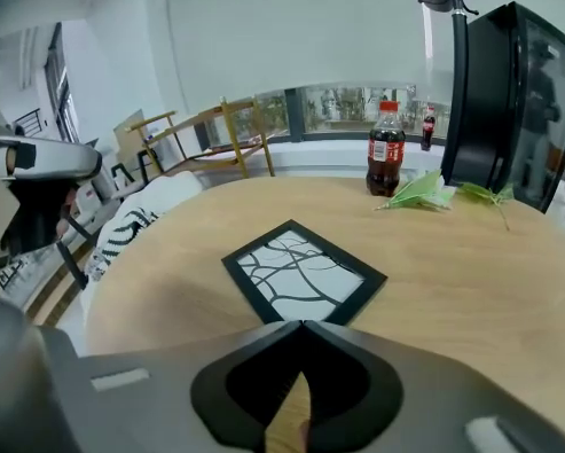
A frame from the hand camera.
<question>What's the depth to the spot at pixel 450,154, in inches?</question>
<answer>17.0 inches.</answer>
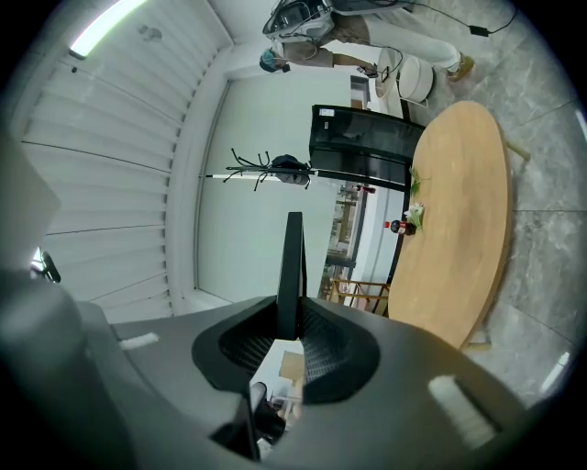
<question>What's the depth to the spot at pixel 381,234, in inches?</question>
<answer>46.0 inches.</answer>
